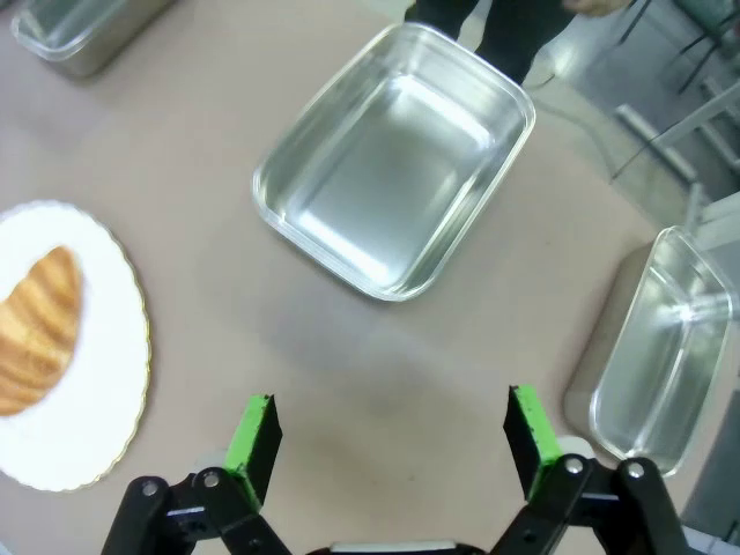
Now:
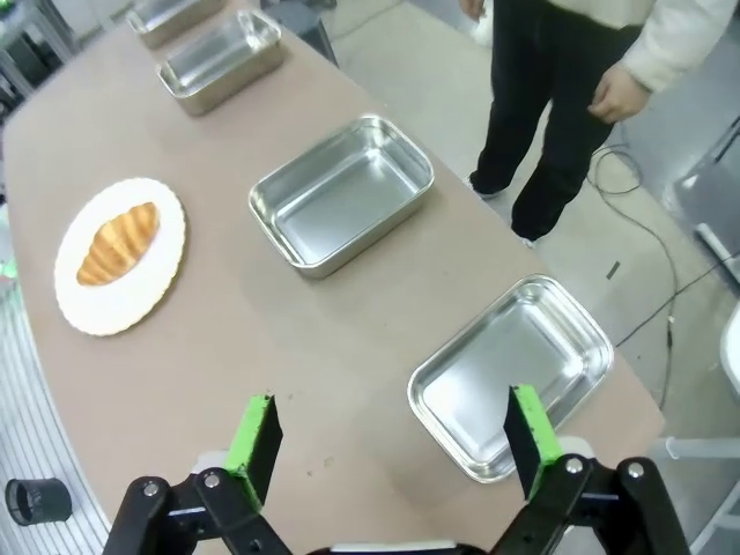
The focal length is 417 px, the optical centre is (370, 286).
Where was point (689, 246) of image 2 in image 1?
[615, 130]
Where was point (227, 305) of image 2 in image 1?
[258, 380]
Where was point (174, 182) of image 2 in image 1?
[80, 196]
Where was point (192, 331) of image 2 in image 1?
[216, 437]
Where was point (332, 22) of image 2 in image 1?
out of view
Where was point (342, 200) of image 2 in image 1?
[381, 161]
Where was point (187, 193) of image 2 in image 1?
[109, 208]
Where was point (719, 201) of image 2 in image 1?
[632, 82]
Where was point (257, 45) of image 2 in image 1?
out of view
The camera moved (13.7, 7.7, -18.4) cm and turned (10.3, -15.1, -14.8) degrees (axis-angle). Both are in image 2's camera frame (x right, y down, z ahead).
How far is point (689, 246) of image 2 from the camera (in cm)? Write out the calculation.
In image 1: (615, 130)
Lens distortion: too large to triangulate
Depth by eye ≈ 134.9 cm
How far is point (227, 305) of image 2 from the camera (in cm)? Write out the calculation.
In image 1: (258, 380)
Lens distortion: small
Without the rotation = (258, 380) rotated by (-10.3, 15.1, 14.8) degrees = (337, 438)
Parallax in y = 438 − 305 = 133 px
Pixels from centre = 438 − 286 = 152 px
Depth = (focal length × move down − pixels from centre × move ahead) / parallax = (417 × 7.7 − 152 × (-18.4)) / 133 = (3210.9 − (-2796.8)) / 133 = 6007.7 / 133 = 45.2 cm
